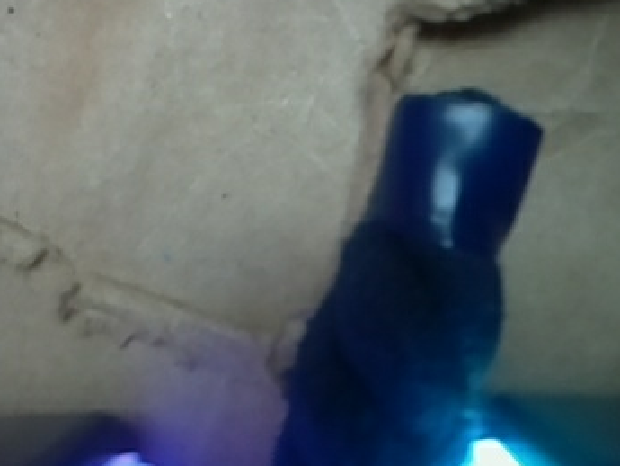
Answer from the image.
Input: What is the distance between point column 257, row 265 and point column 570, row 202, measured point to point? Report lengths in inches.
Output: Around 1.3 in.
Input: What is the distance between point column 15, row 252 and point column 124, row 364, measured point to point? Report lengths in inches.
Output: Around 0.6 in.
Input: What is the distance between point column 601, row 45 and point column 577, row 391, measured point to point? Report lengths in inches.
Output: Around 1.4 in.
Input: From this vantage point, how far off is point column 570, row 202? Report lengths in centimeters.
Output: About 6.2 cm from the camera.
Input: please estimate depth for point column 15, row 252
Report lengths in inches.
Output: The depth is 2.3 in.
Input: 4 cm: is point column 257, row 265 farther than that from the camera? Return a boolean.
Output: True
